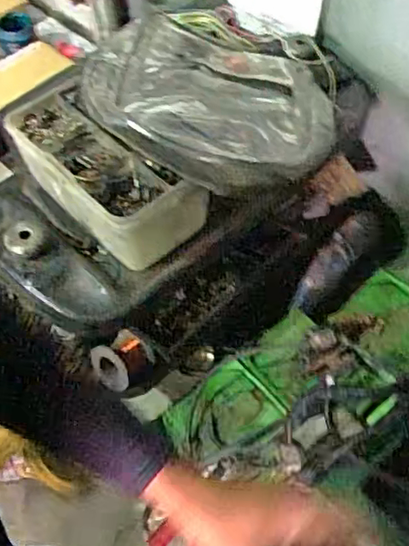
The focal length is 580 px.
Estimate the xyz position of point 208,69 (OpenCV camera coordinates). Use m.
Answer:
(0.006, -0.306, 0.884)

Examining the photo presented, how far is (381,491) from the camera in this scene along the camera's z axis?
0.676 m

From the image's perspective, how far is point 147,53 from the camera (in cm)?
91.4

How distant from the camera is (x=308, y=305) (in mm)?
1038

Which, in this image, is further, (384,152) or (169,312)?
(384,152)

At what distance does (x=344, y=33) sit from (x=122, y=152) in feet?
1.612

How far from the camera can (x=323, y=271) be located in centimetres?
108.4

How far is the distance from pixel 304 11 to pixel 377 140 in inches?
10.44

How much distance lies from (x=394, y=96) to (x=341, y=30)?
5.83 inches

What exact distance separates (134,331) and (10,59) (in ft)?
2.746

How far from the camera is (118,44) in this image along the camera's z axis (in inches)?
36.45

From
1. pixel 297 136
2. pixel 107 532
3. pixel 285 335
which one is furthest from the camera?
pixel 107 532

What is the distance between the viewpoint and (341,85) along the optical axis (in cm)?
104.1

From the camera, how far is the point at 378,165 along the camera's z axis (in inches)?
43.91

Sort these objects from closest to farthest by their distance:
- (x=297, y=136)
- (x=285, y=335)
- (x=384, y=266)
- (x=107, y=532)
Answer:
(x=297, y=136) < (x=285, y=335) < (x=384, y=266) < (x=107, y=532)

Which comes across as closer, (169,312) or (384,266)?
(169,312)

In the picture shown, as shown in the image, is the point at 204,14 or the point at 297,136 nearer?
the point at 297,136

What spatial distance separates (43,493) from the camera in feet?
4.739

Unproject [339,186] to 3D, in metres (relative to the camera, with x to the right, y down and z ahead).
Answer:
(0.257, -0.164, 1.113)

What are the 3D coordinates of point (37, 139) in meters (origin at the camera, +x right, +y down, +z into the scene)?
(-0.234, -0.187, 0.821)

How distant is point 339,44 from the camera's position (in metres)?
1.031

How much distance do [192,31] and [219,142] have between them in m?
0.361

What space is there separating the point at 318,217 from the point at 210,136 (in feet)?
1.487
